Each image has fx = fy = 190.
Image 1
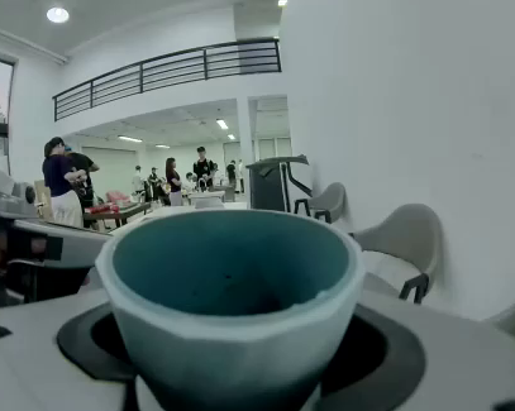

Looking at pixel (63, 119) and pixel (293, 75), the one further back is pixel (63, 119).
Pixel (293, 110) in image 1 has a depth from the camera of 296 centimeters.
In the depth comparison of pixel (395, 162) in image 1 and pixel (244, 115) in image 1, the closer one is pixel (395, 162) in image 1.
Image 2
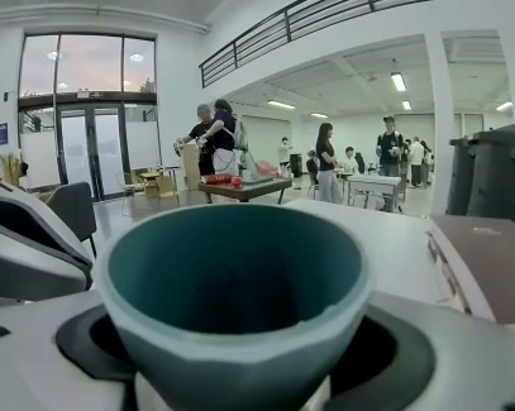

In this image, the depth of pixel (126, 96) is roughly 386 centimeters.
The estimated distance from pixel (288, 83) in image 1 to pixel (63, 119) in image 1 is 601 centimeters.
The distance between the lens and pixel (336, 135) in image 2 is 644 centimeters.
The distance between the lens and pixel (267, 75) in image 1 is 328 centimeters.
